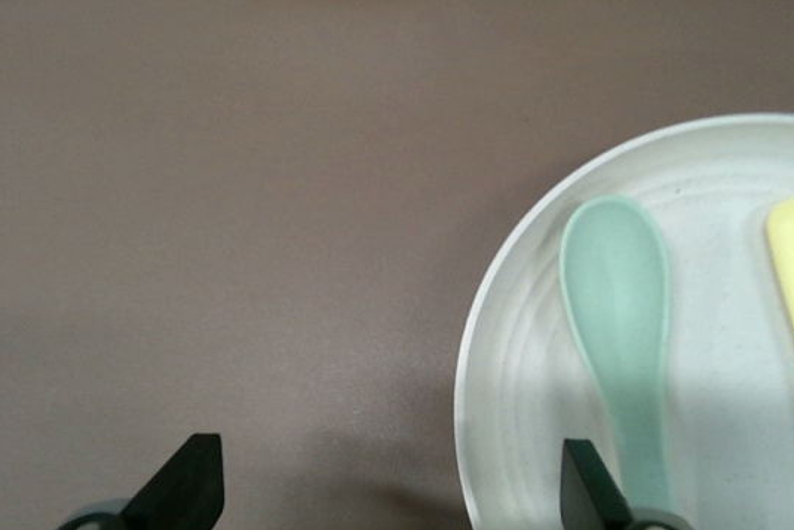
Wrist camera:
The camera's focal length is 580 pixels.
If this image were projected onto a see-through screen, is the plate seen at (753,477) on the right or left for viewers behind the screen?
Left
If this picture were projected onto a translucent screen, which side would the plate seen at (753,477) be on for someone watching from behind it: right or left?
Left
